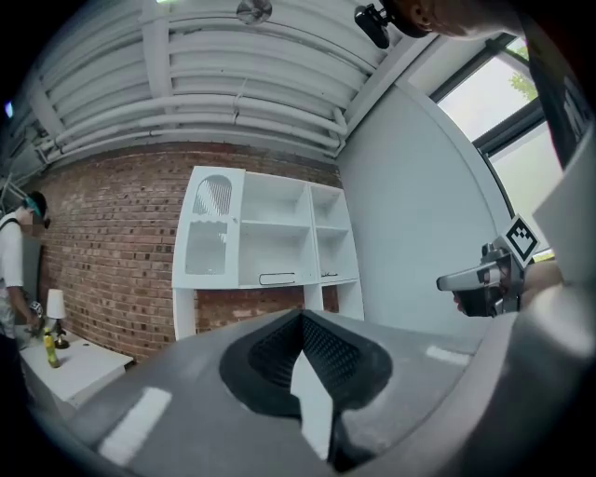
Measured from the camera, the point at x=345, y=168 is 1.419 m away.
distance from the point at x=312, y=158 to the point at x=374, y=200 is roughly 0.837 m
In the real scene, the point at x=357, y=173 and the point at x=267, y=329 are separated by 1.504 m, point to point.
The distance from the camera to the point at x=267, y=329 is 0.077 m.
